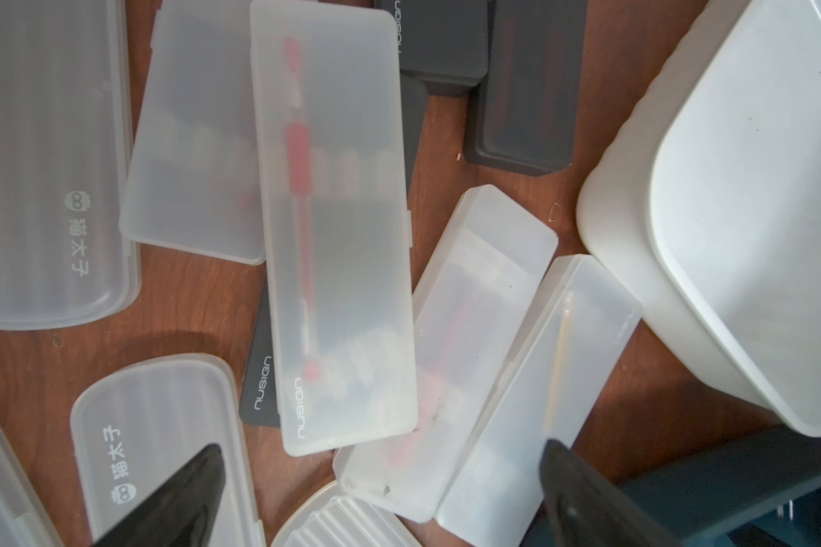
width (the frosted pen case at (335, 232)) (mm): 73
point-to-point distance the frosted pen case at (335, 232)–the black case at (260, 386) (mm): 87
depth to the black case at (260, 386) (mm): 172
